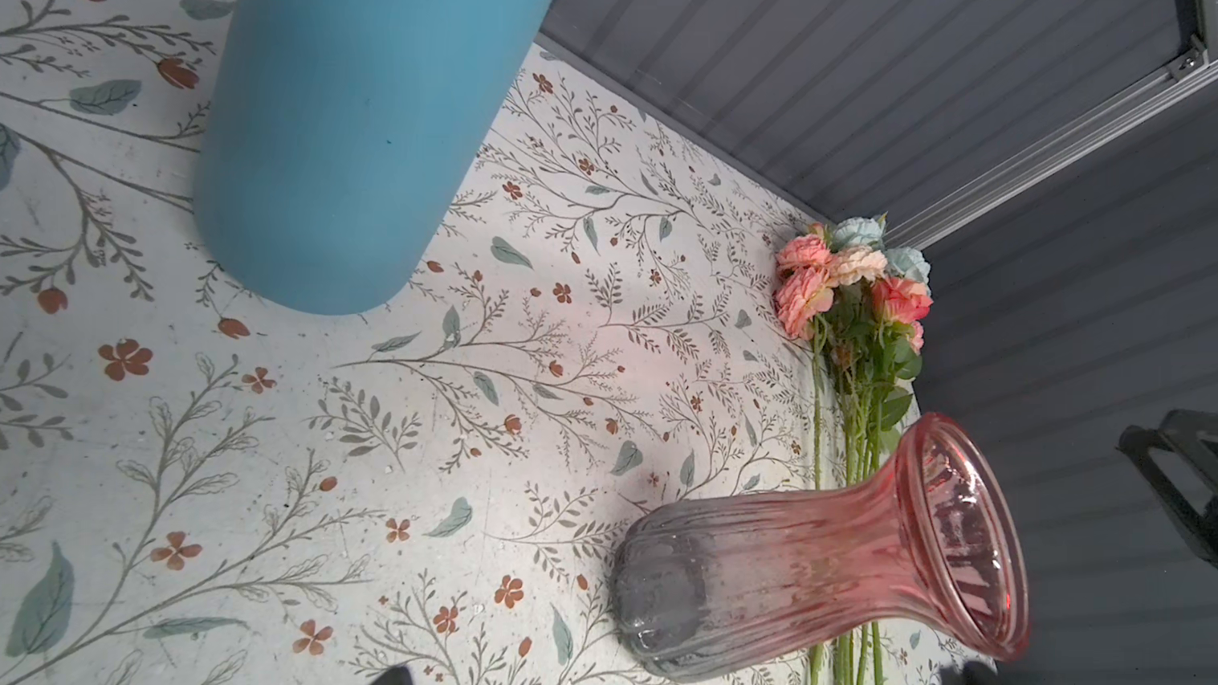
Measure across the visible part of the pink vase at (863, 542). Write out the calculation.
Real span ≈ 22.2 cm
Endpoints: (617, 559), (1015, 533)
Apparent span = √((1015 - 617)² + (559 - 533)²) = 399 px
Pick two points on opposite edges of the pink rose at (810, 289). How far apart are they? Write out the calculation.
Real span ≈ 7.7 cm
Endpoints: (784, 328), (825, 268)
Apparent span = √((825 - 784)² + (328 - 268)²) = 73 px
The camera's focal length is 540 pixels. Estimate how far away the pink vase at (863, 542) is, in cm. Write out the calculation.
Depth = focal length · real span / apparent span = 540 · 22.2 / 399 = 30.0 cm
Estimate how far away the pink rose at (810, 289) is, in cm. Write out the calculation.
Depth = focal length · real span / apparent span = 540 · 7.7 / 73 = 57.0 cm
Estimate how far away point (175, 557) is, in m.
0.218
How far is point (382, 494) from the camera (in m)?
0.277
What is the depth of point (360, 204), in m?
0.218
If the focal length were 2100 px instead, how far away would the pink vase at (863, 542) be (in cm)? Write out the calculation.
Depth = focal length · real span / apparent span = 2100 · 22.2 / 399 = 116.8 cm
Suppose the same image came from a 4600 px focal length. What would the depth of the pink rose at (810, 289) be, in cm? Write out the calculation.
Depth = focal length · real span / apparent span = 4600 · 7.7 / 73 = 485.2 cm
